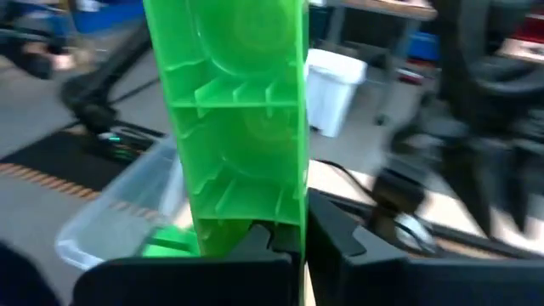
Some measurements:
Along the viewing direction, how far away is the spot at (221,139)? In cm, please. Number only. 8.8
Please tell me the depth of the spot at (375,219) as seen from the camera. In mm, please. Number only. 479
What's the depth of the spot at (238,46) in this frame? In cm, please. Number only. 8.1
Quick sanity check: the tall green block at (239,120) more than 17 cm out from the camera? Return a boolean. false
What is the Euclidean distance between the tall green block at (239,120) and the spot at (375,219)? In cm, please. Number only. 45.3
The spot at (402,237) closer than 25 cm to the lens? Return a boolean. false
